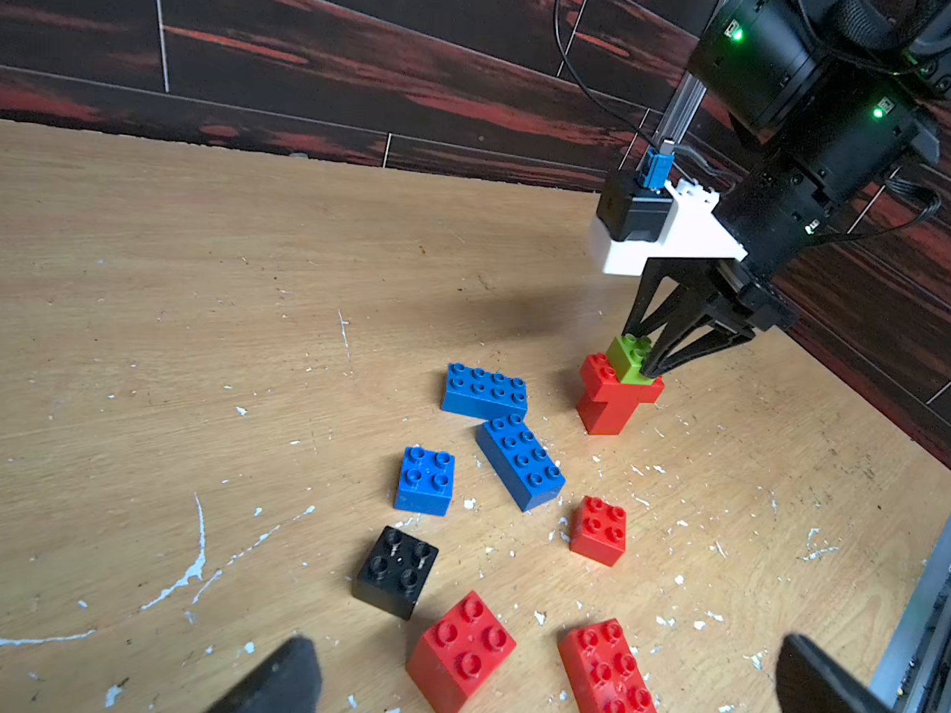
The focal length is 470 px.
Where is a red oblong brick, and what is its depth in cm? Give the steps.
Pixel: (615, 700)
Endpoints: (580, 711), (646, 688)
Size in pixels = sqrt((646 - 580)**2 + (711 - 688)**2) = 70 px
Real size ~ 3.5 cm
Depth = focal length * real size / size in pixels = 470 * 3.5 / 70 = 23.5 cm
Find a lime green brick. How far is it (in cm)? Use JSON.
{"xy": [628, 354], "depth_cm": 34.9}
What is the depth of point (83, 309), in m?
0.294
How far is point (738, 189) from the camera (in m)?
0.292
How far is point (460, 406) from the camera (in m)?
0.345
